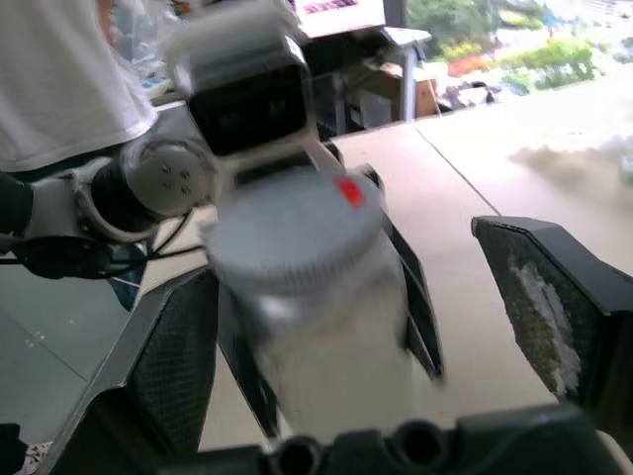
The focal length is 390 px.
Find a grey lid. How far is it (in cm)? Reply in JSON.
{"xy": [293, 230], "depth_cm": 9.7}
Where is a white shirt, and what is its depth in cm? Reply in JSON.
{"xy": [91, 83], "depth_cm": 84.4}
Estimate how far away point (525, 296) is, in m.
0.077
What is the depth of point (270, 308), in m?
0.094
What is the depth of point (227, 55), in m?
0.113
